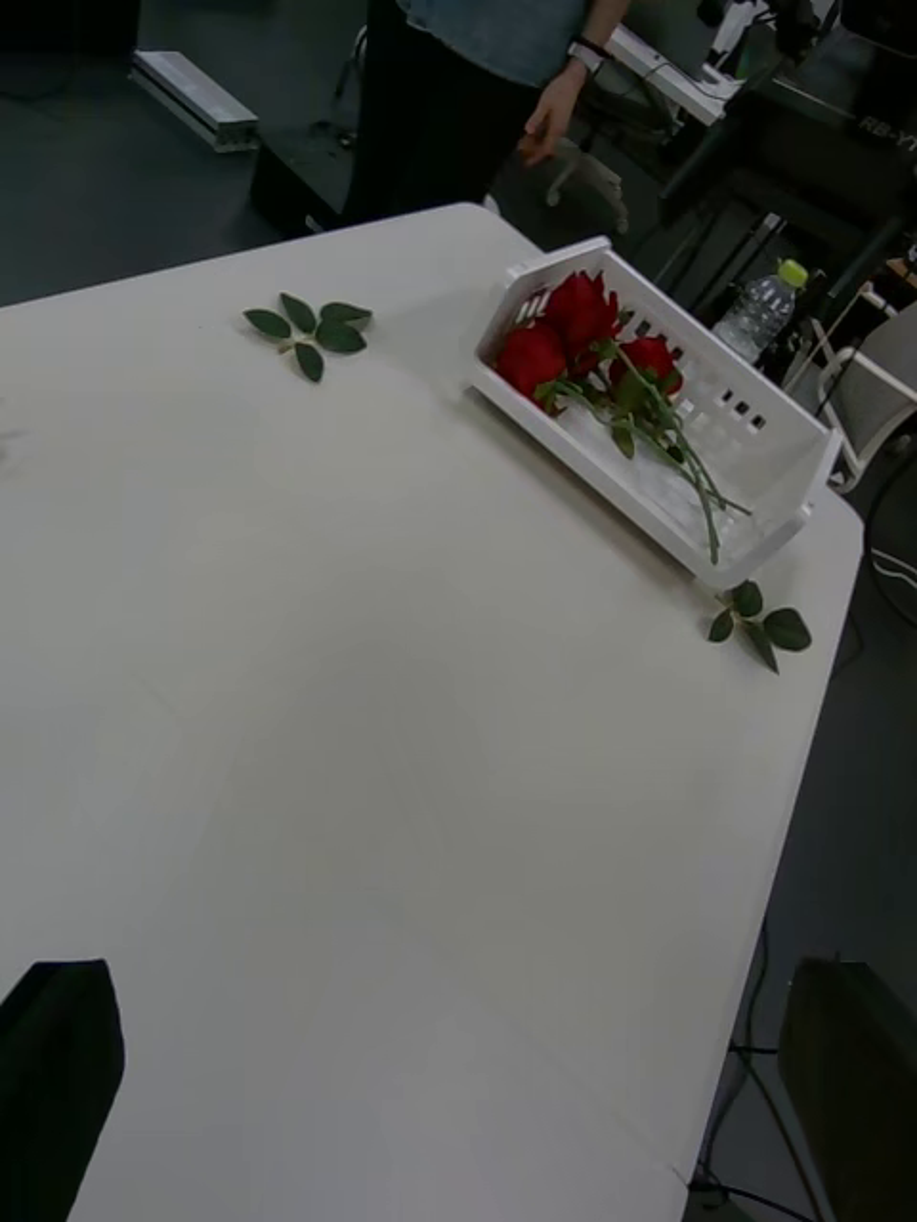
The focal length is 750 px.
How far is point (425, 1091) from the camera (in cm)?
37.9
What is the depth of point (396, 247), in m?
0.89
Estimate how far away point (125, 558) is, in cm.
48.5
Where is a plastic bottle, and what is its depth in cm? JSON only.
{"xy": [757, 310], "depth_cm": 90.4}
